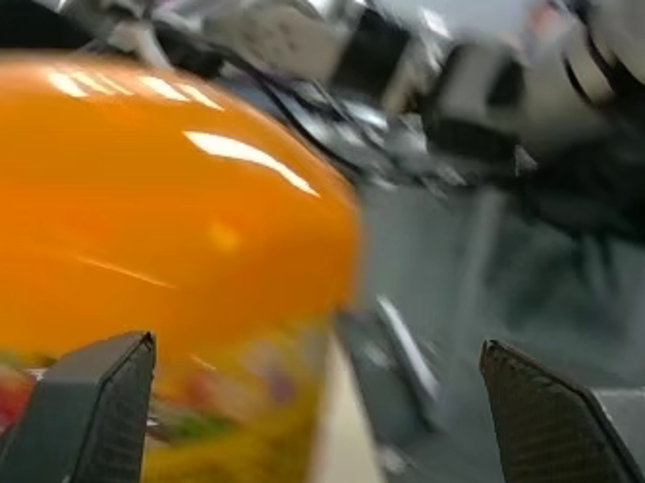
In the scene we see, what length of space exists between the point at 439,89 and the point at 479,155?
0.156 feet

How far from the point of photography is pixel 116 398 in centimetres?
7.7

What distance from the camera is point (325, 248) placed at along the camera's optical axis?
15.1 cm

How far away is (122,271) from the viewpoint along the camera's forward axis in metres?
0.13

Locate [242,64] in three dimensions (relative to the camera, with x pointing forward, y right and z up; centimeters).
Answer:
(45.7, -4.8, 10.3)

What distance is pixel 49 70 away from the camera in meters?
0.16

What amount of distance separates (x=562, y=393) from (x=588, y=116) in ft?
1.25

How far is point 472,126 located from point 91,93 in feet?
1.10

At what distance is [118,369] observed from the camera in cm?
8.3

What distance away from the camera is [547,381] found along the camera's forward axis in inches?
3.33

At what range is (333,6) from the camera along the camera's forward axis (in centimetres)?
44.6

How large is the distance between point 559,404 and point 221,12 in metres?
0.41

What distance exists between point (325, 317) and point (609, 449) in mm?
90

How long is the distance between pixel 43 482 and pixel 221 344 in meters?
0.07

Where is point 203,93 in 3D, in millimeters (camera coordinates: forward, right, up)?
(170, -26, 32)

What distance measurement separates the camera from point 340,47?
1.482 ft

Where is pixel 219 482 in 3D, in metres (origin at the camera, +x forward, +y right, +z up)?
(0.147, -0.021, -0.048)

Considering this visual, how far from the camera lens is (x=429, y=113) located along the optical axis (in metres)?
0.46
